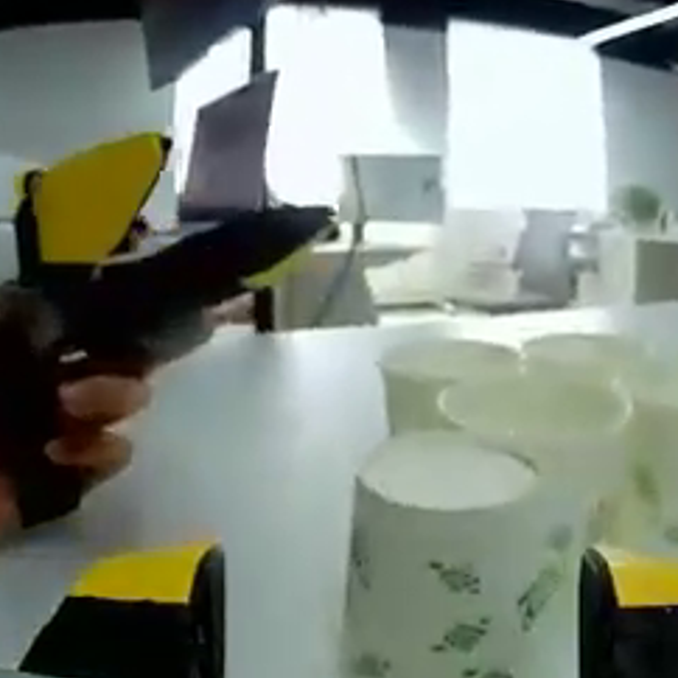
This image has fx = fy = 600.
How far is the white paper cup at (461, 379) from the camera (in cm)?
26.9
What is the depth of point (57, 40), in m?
3.975
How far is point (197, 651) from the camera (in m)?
0.074
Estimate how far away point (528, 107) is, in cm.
517.9
